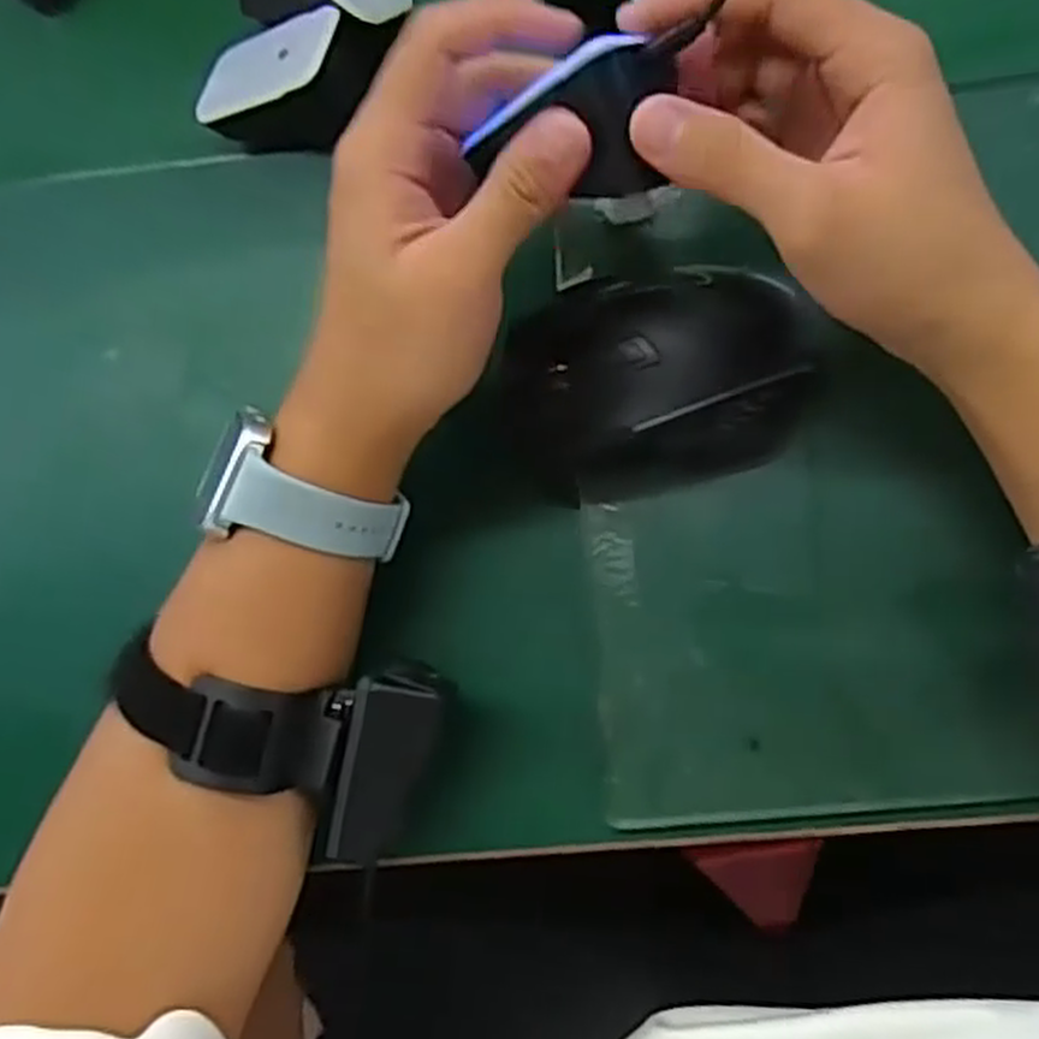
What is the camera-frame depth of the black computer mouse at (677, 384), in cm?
36.3
